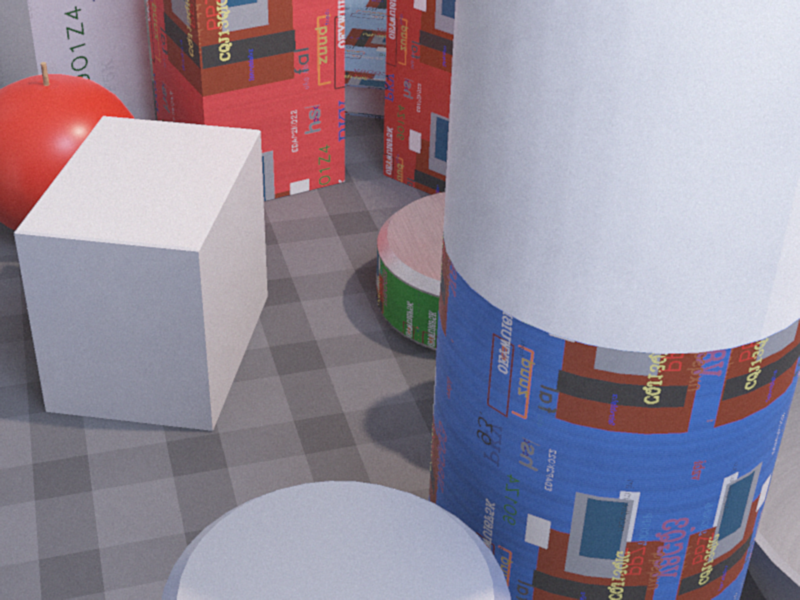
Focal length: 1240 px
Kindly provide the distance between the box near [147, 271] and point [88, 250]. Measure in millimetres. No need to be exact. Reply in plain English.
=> The direct distance between the box near [147, 271] and point [88, 250] works out to 21 millimetres.
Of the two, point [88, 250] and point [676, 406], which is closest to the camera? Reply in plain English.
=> Between point [88, 250] and point [676, 406], the one more in the foreground is point [676, 406].
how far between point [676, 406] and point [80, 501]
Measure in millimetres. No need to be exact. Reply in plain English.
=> Going straight from point [676, 406] to point [80, 501] covers 246 millimetres.
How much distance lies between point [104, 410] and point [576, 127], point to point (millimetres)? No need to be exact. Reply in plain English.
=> The distance from point [104, 410] to point [576, 127] is 285 millimetres.
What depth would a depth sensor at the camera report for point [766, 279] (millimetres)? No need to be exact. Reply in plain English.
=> Point [766, 279] is at a depth of 250 millimetres.
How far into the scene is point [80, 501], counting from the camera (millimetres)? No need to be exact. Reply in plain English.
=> The distance between the lens and point [80, 501] is 433 millimetres.
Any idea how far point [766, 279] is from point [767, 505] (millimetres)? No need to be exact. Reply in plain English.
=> Taking depth into account, point [766, 279] and point [767, 505] are 186 millimetres apart.
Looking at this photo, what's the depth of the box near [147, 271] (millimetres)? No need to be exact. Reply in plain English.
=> In camera coordinates, the box near [147, 271] has a depth of 427 millimetres.
